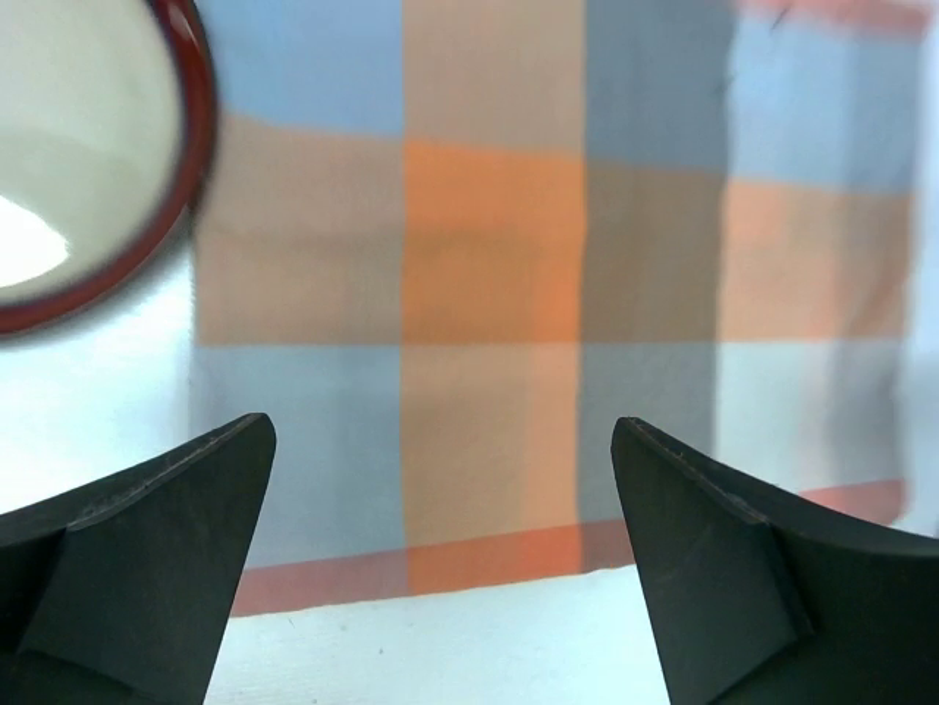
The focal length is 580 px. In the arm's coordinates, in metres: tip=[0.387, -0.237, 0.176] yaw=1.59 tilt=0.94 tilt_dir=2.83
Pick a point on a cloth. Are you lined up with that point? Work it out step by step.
Cloth: pixel (503, 226)
Going straight down, the gripper lands at: (332, 392)
Error right in the image ≈ 0.093 m
Error up in the image ≈ 0.090 m
Image right, in the arm's axes = (cos(yaw), sin(yaw)) = (cos(1.59), sin(1.59)) = (-0.019, 1.000)
Image up, in the arm's axes = (-sin(yaw), cos(yaw)) = (-1.000, -0.019)
Move = error right × image right + error up × image up = 0.093 × (-0.019, 1.000) + 0.090 × (-1.000, -0.019) = (-0.092, 0.091) m
Target = tip + move = (0.387, -0.237) + (-0.092, 0.091) = (0.295, -0.146) m
Distance to move = √((-0.092)² + 0.091²) = 0.129 m
Lined up (within 0.02 m)? 0.129 ≥ 0.02, so no
